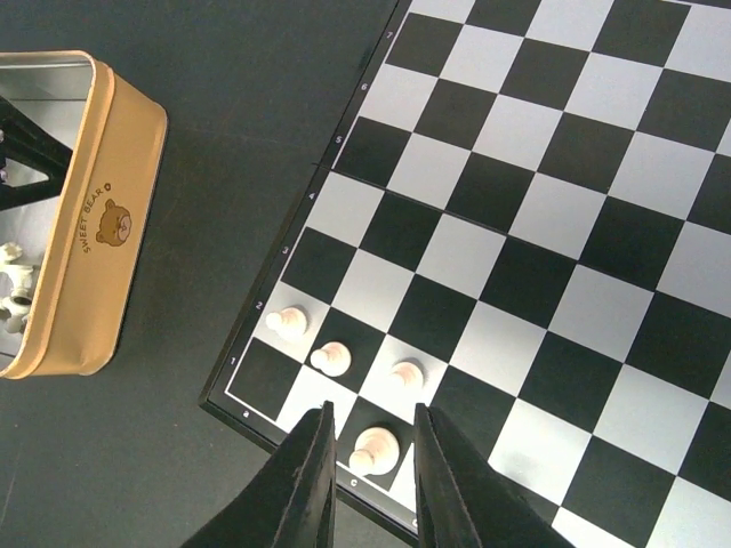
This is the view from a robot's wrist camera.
[INFO] pixel (471, 58) distance from viewpoint (inches): 8.7
[INFO] distance camera to pixel (611, 361) (inches): 7.1
[INFO] pixel (611, 361) ↔ pixel (79, 70) distance (inches): 12.7
[INFO] farther one between pixel (450, 168) and pixel (79, 70): pixel (79, 70)
[INFO] pixel (254, 445) camera depth (inches): 9.3
[INFO] foreground pick, pixel (509, 295) vs pixel (55, 376): pixel (509, 295)
[INFO] dist pixel (509, 295) to pixel (55, 376) (inches): 11.0
